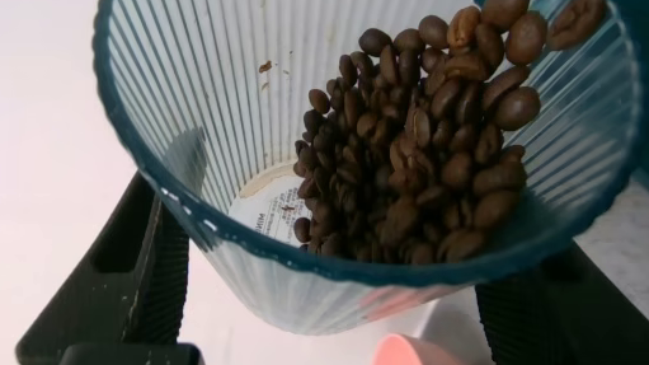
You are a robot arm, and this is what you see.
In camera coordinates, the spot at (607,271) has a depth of 10.4 inches.
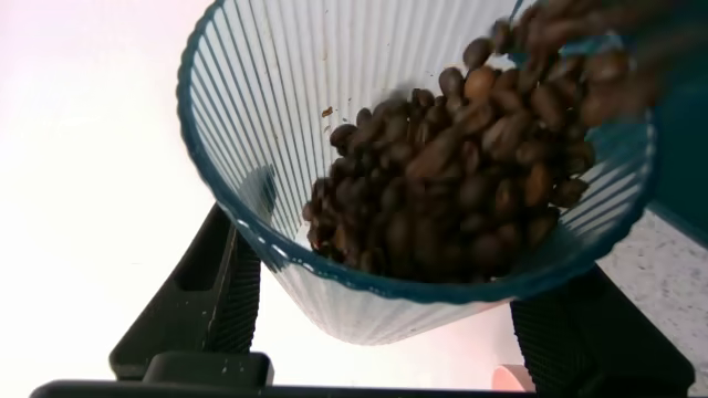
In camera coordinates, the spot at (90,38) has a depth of 14.8 inches.
